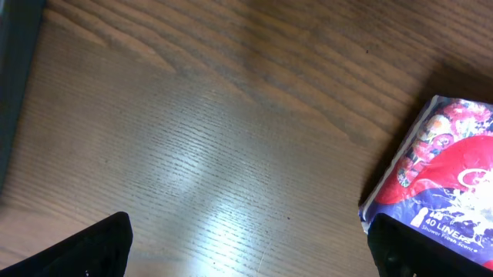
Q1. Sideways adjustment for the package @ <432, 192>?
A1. 0.130 m right, approximately.

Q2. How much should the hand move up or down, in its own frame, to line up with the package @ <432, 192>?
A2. The gripper should go 0.038 m down.

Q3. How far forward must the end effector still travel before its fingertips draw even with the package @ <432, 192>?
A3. 0.068 m.

